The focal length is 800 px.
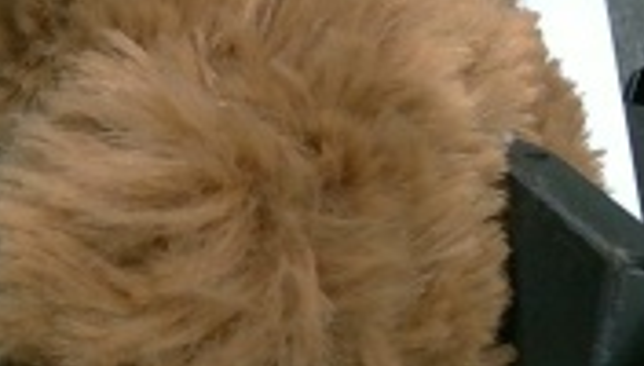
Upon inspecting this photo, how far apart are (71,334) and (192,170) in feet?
0.061

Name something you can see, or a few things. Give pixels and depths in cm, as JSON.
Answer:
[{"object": "brown plush toy", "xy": [236, 247], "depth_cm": 7.4}]

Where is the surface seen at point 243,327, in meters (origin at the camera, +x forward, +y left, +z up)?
(0.073, 0.007, -0.013)

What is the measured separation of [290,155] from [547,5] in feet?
0.624

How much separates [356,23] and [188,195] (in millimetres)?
26

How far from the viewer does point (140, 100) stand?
0.076 m

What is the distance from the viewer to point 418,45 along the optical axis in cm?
8.6

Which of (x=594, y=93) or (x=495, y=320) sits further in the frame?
(x=594, y=93)

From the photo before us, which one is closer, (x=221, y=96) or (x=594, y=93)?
(x=221, y=96)

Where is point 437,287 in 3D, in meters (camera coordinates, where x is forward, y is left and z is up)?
(0.082, -0.011, -0.010)

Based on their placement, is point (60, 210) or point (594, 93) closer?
point (60, 210)

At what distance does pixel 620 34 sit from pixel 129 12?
3.543 feet

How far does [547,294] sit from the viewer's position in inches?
3.27

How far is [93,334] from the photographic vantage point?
0.070 metres

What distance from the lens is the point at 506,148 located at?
0.311 ft

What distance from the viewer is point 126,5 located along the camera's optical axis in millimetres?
79

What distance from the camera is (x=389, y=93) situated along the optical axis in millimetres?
83

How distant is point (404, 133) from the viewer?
3.25 inches
